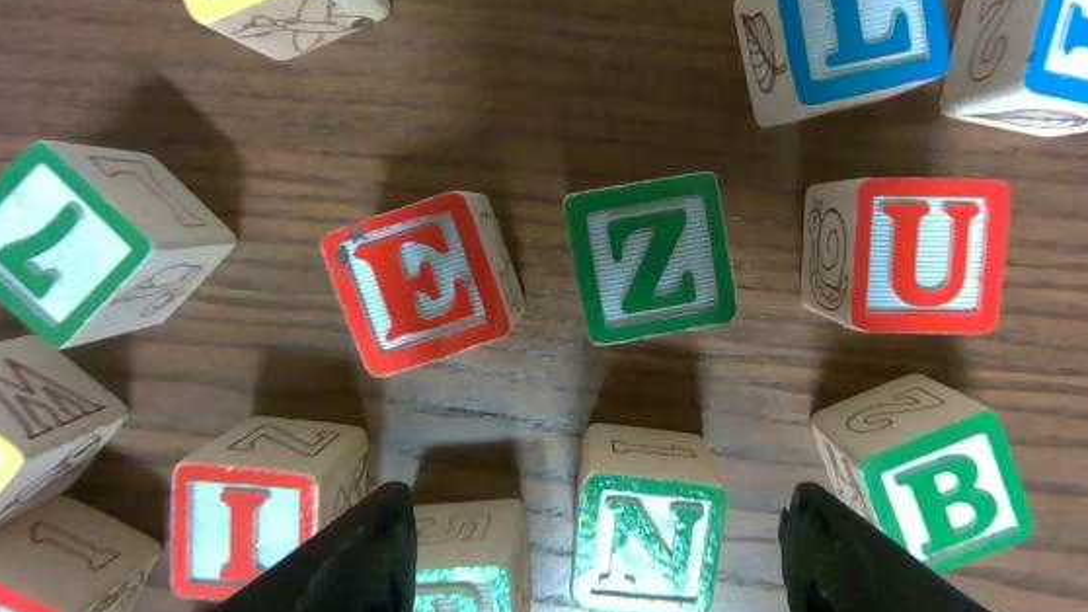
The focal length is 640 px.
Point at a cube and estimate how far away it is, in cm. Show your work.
Location: (96, 244)
Edge pixels: (19, 317), (160, 166)
Size in pixels = sqrt((160 - 19)**2 + (317 - 166)**2) = 207 px
Physical size ~ 4.1 cm
Distance from the camera = focal length * physical size / size in pixels = 640 * 4.1 / 207 = 12.7 cm
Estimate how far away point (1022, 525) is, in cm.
12.9
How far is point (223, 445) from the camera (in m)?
0.14
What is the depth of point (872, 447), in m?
0.13
